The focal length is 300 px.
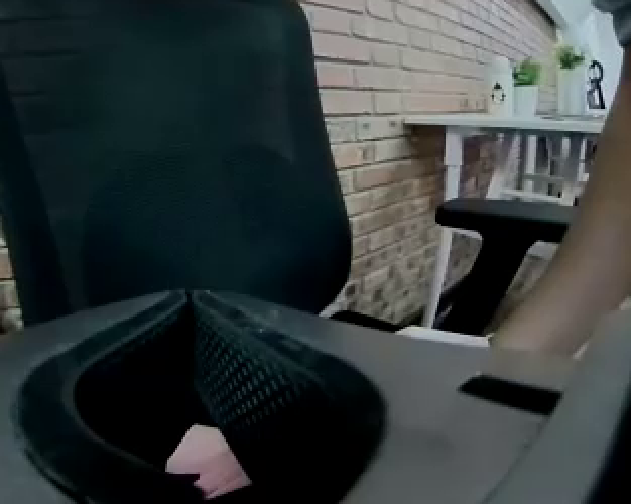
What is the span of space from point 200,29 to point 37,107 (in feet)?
0.842

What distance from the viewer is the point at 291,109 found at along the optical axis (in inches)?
17.38

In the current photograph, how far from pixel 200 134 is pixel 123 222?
0.480ft

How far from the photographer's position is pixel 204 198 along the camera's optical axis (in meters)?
0.337

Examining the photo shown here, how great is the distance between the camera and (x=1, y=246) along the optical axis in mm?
323

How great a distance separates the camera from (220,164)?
352 mm

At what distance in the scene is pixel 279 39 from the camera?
1.387 feet

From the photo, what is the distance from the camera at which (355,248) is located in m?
0.877

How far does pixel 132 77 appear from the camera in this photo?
0.253 meters

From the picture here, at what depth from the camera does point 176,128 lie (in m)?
0.303

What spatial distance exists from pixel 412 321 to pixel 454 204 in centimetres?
88.7

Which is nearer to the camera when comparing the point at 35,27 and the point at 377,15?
the point at 35,27

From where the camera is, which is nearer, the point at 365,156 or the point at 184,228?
the point at 184,228

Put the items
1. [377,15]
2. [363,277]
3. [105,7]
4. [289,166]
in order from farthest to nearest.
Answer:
[363,277] > [377,15] > [289,166] > [105,7]

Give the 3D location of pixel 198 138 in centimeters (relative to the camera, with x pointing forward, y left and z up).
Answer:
(32.6, 13.4, 13.3)

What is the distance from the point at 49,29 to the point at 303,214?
16.23 inches

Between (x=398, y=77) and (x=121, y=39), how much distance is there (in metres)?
0.766

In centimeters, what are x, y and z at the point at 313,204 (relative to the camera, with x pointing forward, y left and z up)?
(47.1, 0.2, 7.0)

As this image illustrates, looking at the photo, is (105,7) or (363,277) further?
(363,277)

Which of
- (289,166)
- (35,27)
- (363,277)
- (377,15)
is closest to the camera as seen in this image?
(35,27)

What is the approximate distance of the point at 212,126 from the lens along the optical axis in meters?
0.341

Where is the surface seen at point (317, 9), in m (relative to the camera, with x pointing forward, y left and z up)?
(0.561, -0.048, 0.526)

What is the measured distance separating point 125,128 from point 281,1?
1.314ft
